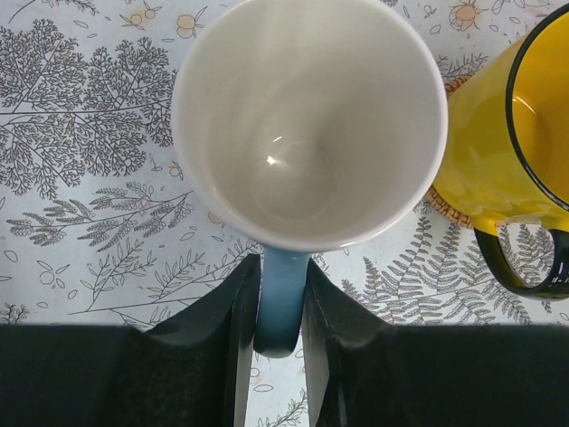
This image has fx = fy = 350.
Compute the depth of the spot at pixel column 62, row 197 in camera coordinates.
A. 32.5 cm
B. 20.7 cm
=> B
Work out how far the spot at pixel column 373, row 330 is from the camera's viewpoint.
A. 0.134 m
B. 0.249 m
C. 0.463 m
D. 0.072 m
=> D
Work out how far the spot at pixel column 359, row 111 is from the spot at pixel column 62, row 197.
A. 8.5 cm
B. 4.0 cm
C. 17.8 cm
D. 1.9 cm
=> C
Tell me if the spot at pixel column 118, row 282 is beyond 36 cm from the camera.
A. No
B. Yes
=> A
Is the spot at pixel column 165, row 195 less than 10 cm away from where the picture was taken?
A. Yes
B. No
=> B
